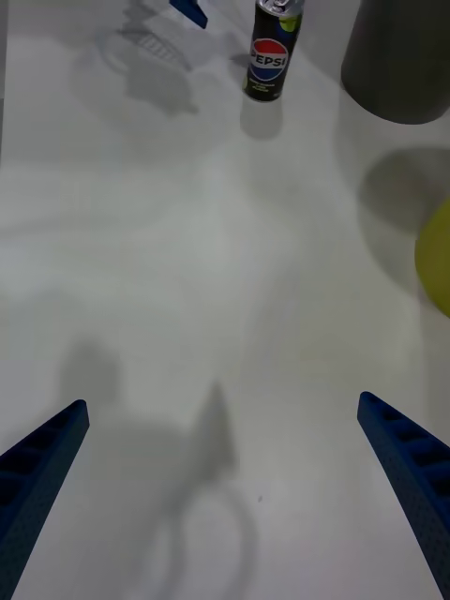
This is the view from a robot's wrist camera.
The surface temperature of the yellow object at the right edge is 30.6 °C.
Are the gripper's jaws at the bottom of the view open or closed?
The jaws are open, with a wide gap between them.
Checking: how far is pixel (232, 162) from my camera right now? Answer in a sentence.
Its depth is about 419mm.
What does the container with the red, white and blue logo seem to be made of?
It seems to be made of metal.
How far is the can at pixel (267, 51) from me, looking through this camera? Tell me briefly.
Somewhere near 407mm.
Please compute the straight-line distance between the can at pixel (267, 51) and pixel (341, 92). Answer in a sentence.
I get 143mm.
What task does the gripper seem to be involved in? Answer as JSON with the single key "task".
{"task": "handling objects on a white tabletop"}
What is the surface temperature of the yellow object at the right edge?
The yellow object's surface temperature is 30.6 °C.
